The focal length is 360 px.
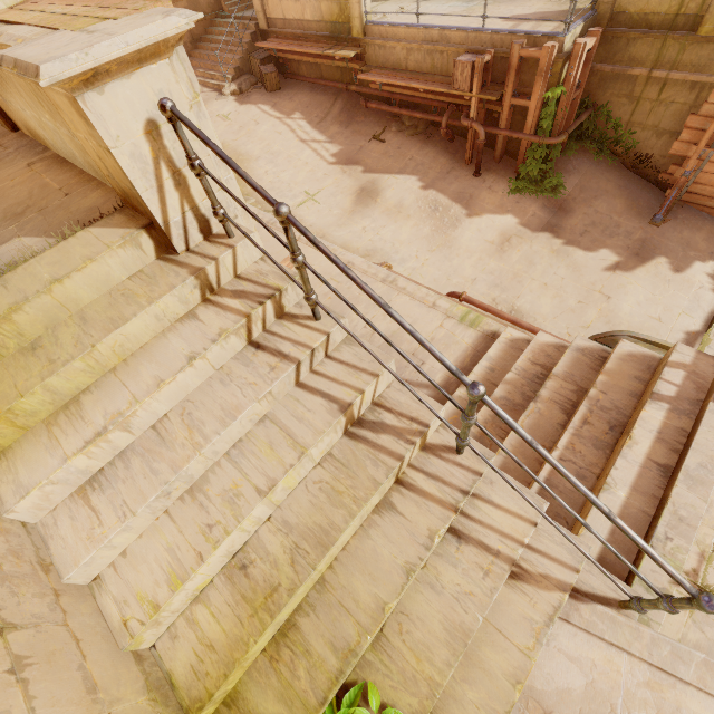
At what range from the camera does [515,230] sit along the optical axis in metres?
9.73

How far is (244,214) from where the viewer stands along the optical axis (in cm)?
330

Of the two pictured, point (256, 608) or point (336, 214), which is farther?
point (336, 214)

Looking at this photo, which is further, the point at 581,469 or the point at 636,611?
the point at 581,469

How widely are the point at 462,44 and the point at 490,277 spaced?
20.7 feet

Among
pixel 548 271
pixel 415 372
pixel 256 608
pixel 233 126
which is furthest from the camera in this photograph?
pixel 233 126

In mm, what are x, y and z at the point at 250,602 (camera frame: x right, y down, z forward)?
(-656, 1515, 2199)

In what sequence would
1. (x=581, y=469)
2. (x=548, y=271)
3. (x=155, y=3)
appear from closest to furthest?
(x=155, y=3) < (x=581, y=469) < (x=548, y=271)

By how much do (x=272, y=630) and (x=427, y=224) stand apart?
9.96 m

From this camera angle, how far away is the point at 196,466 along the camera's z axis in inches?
93.7

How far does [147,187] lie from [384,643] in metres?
3.47

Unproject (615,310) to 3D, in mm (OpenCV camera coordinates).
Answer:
(5940, -1065, 8211)

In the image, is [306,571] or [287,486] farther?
[287,486]

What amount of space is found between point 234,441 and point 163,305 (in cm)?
114

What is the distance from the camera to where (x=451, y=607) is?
2.41 meters

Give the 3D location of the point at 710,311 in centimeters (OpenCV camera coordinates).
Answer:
(804, -103, 812)

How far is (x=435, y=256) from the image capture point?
966 cm

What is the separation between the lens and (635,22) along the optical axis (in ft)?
27.8

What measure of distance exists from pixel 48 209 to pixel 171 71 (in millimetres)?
2128

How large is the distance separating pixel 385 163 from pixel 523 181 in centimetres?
421

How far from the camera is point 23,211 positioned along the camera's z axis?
344 cm

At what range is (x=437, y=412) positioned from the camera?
108 inches

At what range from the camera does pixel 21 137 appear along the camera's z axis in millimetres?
4668
